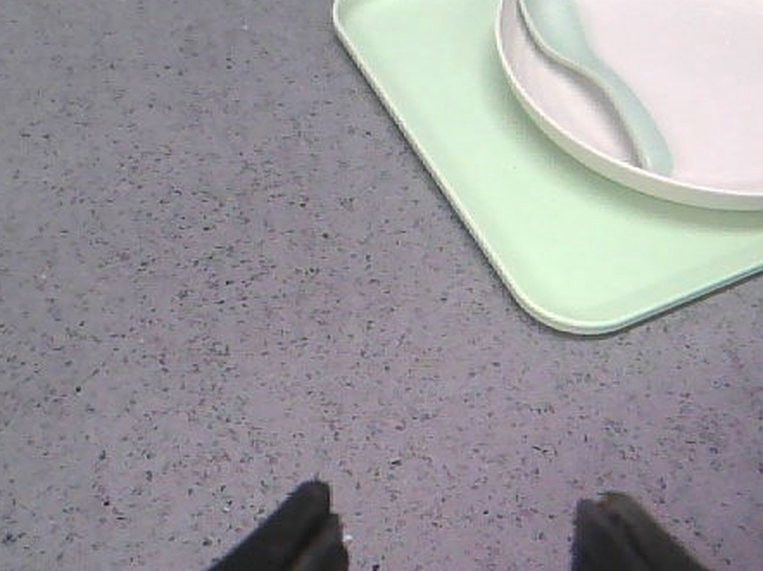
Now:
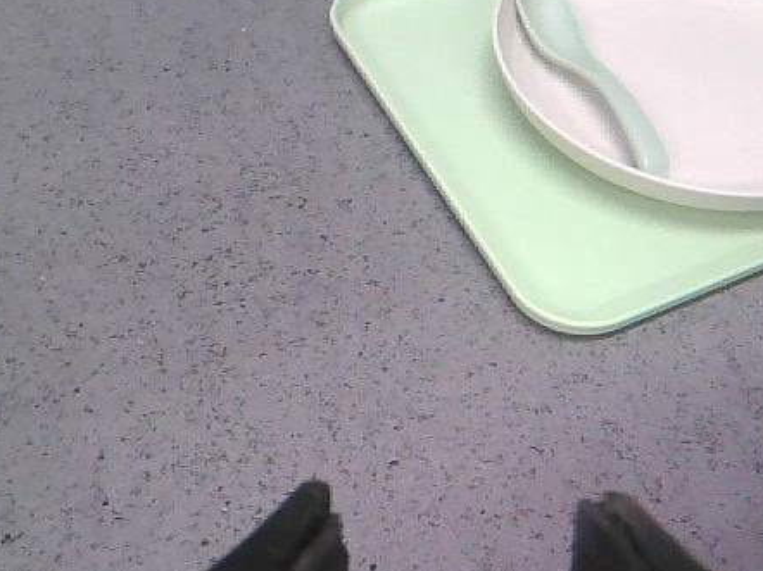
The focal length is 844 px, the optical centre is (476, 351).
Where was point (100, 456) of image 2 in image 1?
[102, 455]
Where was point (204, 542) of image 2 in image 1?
[206, 542]
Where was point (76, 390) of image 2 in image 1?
[77, 389]
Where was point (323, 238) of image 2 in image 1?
[325, 237]
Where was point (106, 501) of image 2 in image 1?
[107, 500]
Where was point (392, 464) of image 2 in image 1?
[395, 464]
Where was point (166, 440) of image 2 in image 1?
[168, 440]
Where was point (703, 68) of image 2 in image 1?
[706, 66]
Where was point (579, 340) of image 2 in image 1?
[581, 340]
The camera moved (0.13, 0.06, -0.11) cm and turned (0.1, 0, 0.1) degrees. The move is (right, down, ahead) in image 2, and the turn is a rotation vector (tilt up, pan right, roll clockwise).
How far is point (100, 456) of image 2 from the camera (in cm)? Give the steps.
Same point in image 1: (102, 455)
Lens distortion: small
Without the rotation = (102, 455) rotated by (-0.1, 0, -0.1) degrees = (102, 457)
Disparity in x = 102 - 100 = 2 px, too small to triangulate
Depth by eye ≈ 31.7 cm
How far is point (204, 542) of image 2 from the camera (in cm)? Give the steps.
Same point in image 1: (206, 542)
Lens distortion: small
Without the rotation = (206, 542) rotated by (-0.1, 0, -0.1) degrees = (206, 544)
Disparity in x = 206 - 204 = 2 px, too small to triangulate
Depth by eye ≈ 30.0 cm
